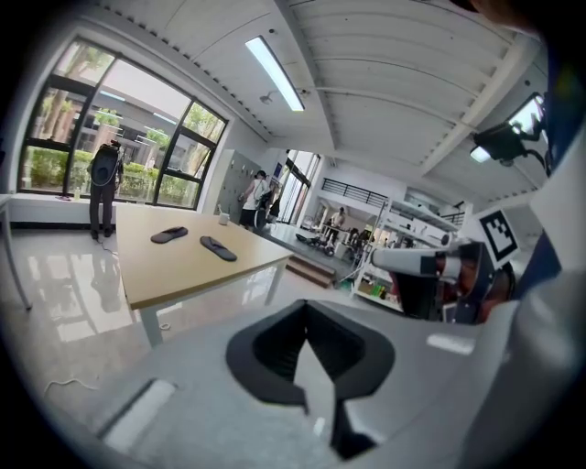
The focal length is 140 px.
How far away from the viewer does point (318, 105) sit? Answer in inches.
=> 61.7in
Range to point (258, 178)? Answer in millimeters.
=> 2540mm
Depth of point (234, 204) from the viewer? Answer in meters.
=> 2.787m
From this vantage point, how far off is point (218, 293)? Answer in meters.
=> 1.227m
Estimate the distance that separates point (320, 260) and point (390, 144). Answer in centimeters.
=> 259.5cm
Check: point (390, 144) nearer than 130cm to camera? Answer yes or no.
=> No
